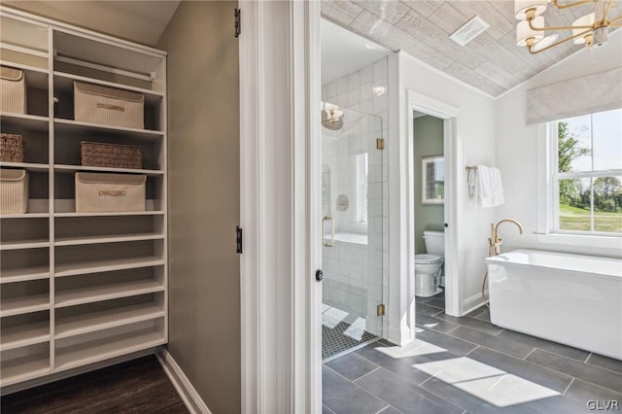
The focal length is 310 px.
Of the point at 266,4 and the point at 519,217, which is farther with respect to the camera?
the point at 519,217

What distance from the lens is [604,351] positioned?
235cm

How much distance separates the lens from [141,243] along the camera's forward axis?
2.41 meters

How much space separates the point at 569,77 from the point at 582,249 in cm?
174

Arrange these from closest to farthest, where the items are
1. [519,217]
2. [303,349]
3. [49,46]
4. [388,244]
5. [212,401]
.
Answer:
[303,349] → [212,401] → [49,46] → [388,244] → [519,217]

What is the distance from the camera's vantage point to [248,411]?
3.71 ft

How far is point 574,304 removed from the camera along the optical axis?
2480mm

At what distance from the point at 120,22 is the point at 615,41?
4207 millimetres

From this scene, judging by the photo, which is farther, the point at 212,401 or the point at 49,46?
the point at 49,46

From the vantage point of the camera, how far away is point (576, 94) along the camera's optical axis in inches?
120

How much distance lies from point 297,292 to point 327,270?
1726 mm

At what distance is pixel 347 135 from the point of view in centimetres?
271

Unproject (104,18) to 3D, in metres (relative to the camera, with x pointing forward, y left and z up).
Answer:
(2.06, 1.37, 1.25)

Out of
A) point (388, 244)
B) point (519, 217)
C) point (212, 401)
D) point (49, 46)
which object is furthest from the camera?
point (519, 217)

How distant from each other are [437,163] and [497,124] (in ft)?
2.59

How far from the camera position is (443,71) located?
2965 mm

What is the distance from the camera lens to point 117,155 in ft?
6.82

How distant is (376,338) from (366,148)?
1651mm

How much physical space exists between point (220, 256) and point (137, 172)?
115cm

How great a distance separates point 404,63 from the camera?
8.52 ft

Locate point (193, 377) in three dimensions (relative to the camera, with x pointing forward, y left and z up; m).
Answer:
(1.71, 0.65, -0.94)

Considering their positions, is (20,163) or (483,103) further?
(483,103)

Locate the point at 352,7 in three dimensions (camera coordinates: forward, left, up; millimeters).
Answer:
(2055, -273, 1322)
